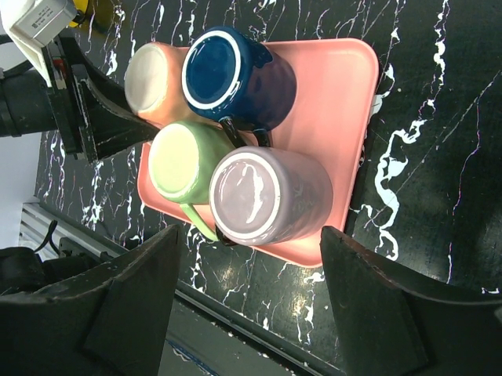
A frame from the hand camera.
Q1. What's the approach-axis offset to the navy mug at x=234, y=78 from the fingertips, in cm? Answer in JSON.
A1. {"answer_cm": 15.9}

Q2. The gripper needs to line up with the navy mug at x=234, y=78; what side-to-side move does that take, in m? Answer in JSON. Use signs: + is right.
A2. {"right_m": -0.014}

